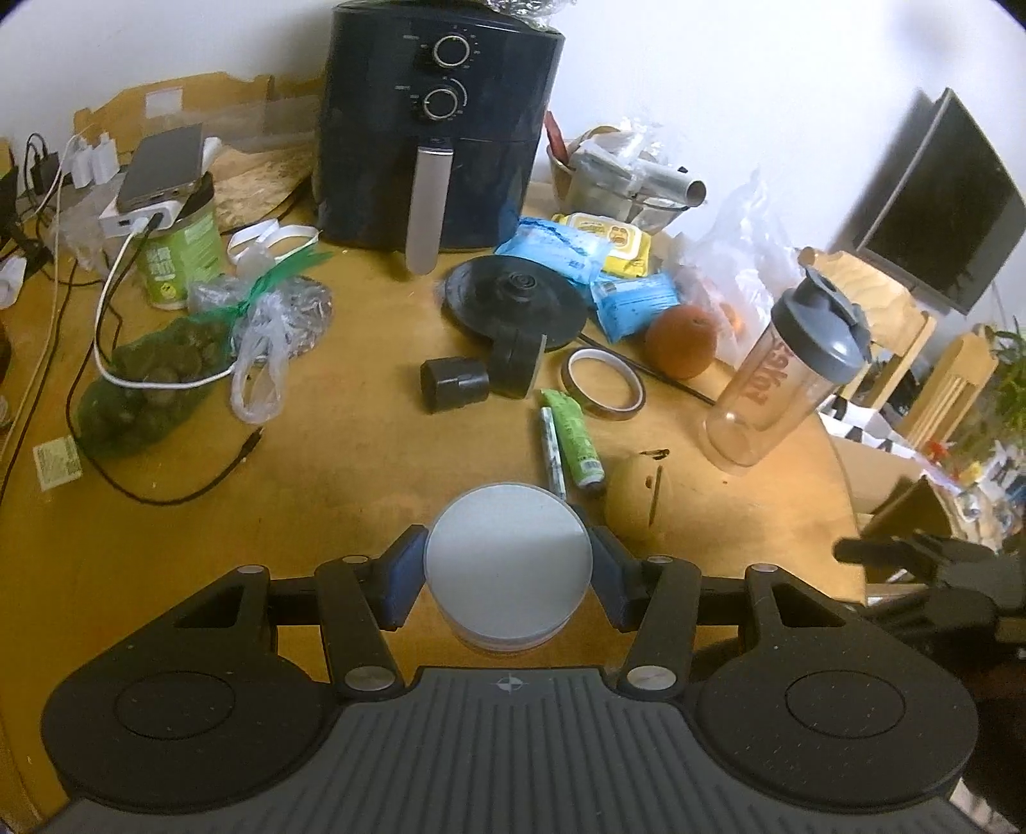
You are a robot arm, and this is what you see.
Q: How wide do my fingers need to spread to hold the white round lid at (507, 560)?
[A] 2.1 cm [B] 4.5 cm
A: B
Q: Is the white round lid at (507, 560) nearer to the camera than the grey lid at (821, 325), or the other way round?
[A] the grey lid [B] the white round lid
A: B
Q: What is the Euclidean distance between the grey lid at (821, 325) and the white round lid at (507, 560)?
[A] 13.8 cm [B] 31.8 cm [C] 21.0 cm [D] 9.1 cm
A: C
